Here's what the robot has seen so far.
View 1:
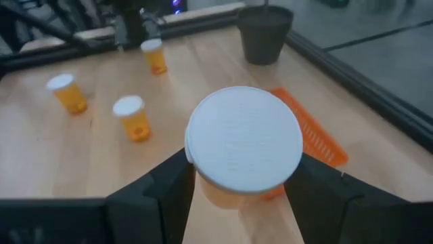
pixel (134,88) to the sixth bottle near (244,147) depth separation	15.2 in
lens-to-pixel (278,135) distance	3.4 in
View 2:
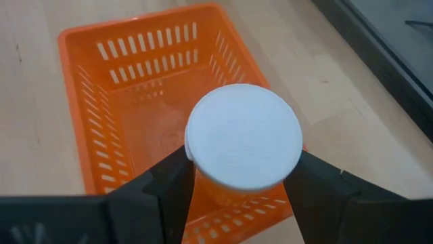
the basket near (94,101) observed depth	5.8 in
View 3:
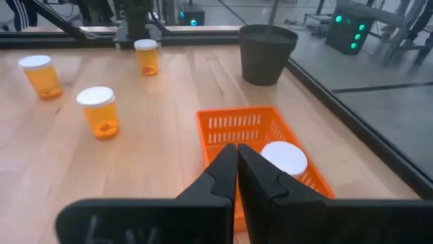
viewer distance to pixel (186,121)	14.2 in
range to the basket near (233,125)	12.3 in
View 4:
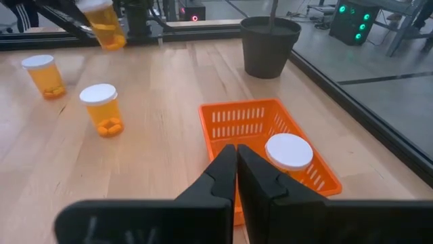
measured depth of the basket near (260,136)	12.8 in
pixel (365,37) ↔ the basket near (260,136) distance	137.5 in
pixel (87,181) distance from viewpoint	10.2 in
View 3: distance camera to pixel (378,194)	10.7 in
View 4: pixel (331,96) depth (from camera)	16.1 in
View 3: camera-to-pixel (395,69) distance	108.8 in
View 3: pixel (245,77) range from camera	18.8 in
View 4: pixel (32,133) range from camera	12.6 in
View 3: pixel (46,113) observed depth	14.0 in
